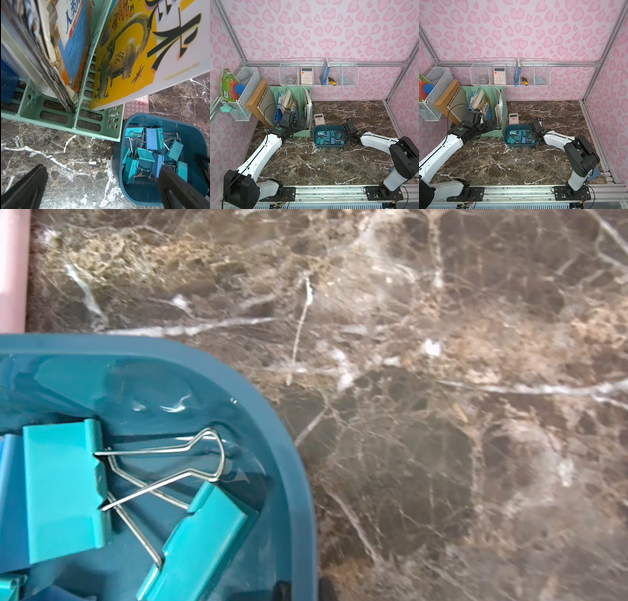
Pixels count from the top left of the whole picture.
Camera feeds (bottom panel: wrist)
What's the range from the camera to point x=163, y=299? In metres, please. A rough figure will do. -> 0.16 m
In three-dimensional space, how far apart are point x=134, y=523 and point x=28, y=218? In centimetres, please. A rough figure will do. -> 16 cm
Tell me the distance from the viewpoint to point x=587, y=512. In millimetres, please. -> 141 mm
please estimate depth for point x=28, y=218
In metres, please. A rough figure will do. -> 0.16 m
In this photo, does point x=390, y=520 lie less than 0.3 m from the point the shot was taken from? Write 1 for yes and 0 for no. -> 1
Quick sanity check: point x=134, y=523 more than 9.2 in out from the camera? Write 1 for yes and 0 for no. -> 0
